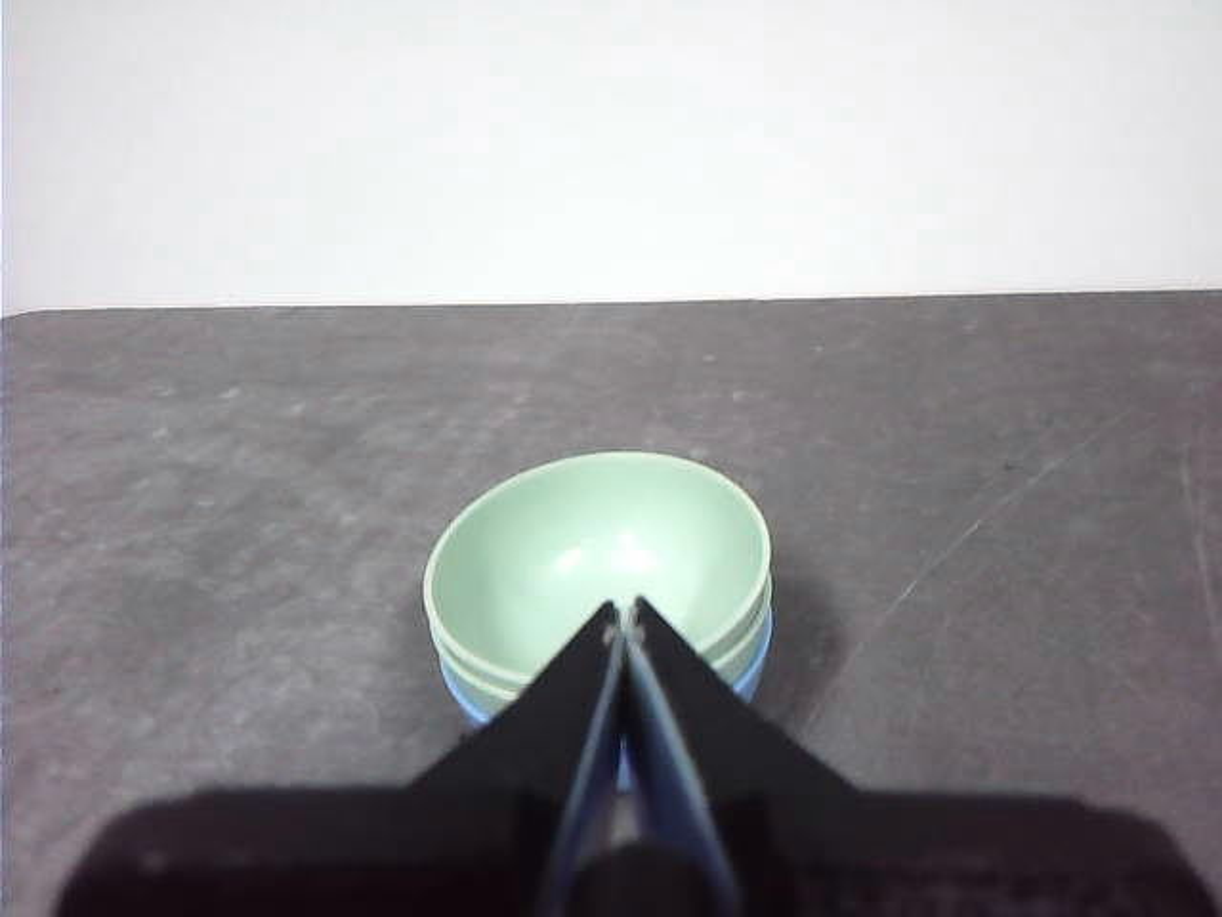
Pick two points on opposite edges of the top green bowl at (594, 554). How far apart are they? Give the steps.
Actual span ≈ 13.2 cm
Edges: (424, 589), (768, 537)
Span in the image = √((768 − 424)² + (589 − 537)²) = 348 px
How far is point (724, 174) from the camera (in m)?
0.721
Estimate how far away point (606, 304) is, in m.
0.796
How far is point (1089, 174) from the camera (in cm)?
66.2
